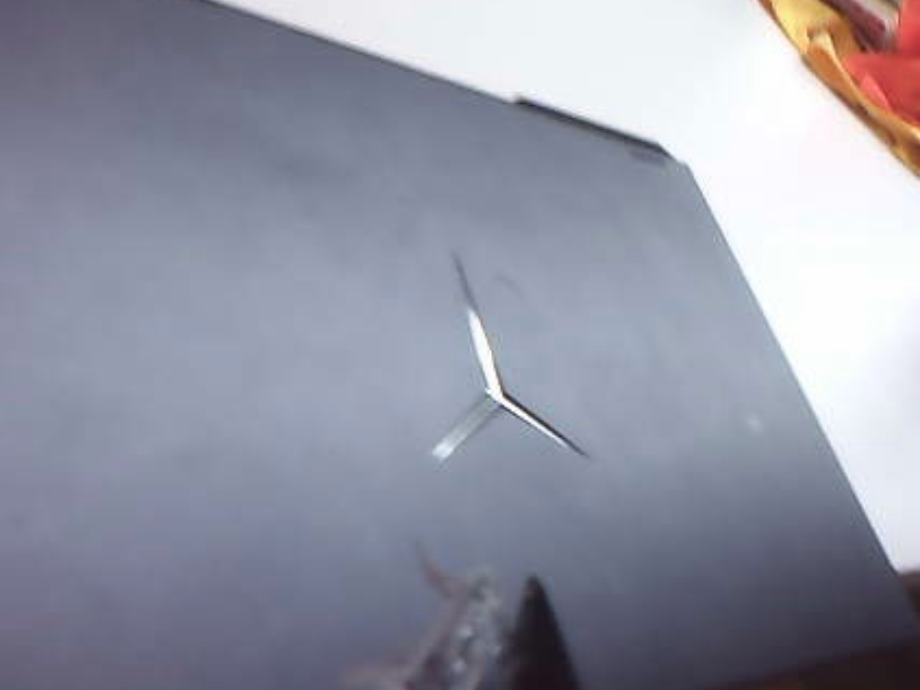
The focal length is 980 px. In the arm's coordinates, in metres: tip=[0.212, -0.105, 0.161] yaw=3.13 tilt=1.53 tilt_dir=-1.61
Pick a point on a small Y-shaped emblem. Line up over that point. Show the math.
Small Y-shaped emblem: pixel (492, 384)
Spot straight below the gripper: below the image
Offset right in the image: about 0.054 m
Offset up in the image: about 0.168 m
Image right, in the arm's axes = (cos(yaw), sin(yaw)) = (cos(3.13), sin(3.13)) = (-1.000, 0.012)
Image up, in the arm's axes = (-sin(yaw), cos(yaw)) = (-0.012, -1.000)
Move = offset right * image right + offset up * image up = 0.054 * (-1.000, 0.012) + 0.168 * (-0.012, -1.000) = (-0.056, -0.167) m
Target = tip + move = (0.212, -0.105) + (-0.056, -0.167) = (0.156, -0.272) m
Distance to move = sqrt((-0.056)^2 + (-0.167)^2) = 0.176 m
Lined up before the move (within 0.02 m)? 0.176 >= 0.02, so no
